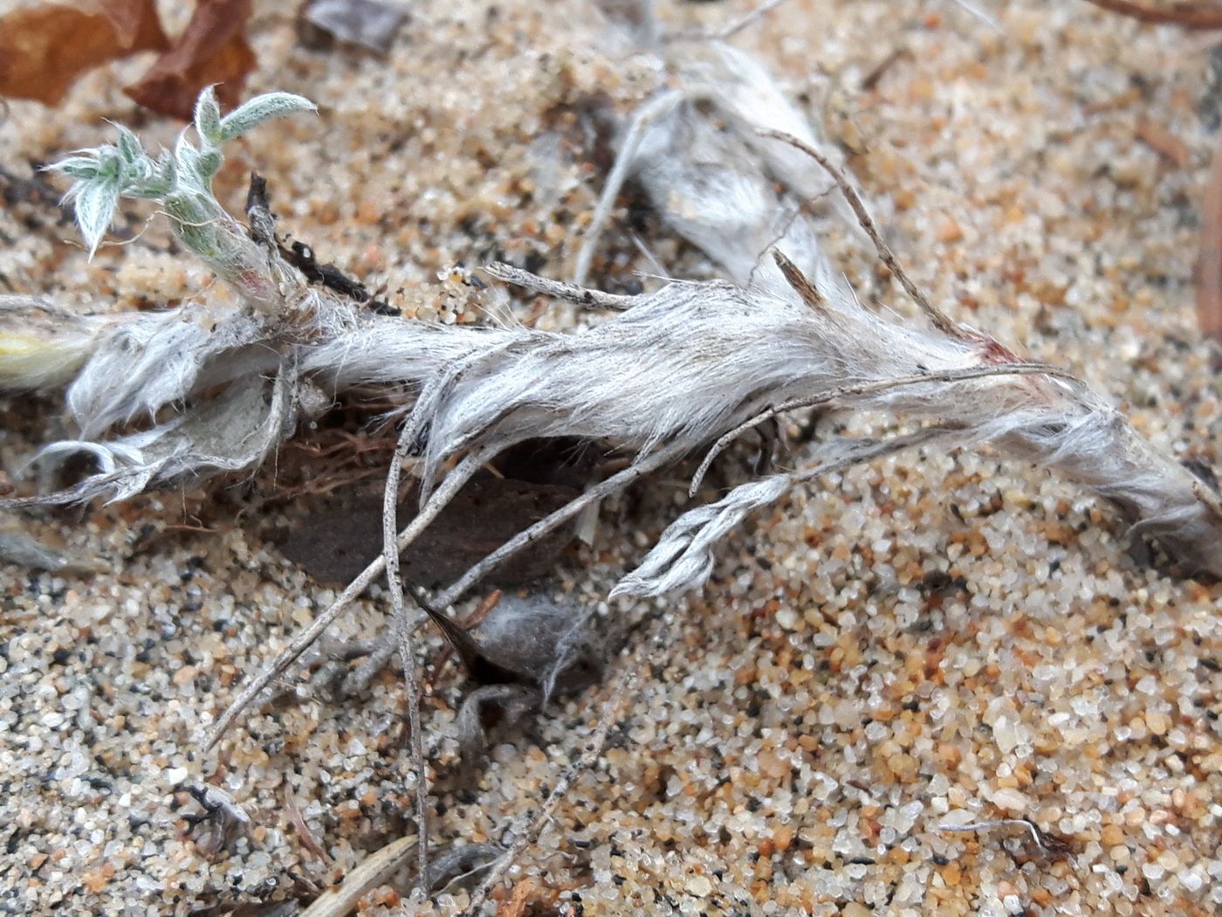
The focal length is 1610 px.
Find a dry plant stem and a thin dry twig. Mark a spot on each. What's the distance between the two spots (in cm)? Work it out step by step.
Dry plant stem: at (871, 389), depth: about 10.4 cm
Thin dry twig: at (348, 595), depth: about 10.2 cm
Difference in the image plane: about 3.6 cm
Depth difference = 10.4 - 10.2 = 0.2 cm
Distance = sqrt(difference in the image plane^2 + depth difference^2) = sqrt(3.6^2 + 0.2^2) = 3.6 cm
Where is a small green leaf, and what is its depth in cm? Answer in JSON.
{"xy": [262, 113], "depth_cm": 10.0}
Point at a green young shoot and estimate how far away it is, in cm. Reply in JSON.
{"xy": [181, 187], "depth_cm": 9.9}
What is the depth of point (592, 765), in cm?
11.2
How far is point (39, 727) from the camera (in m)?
0.107
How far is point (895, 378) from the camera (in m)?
0.104
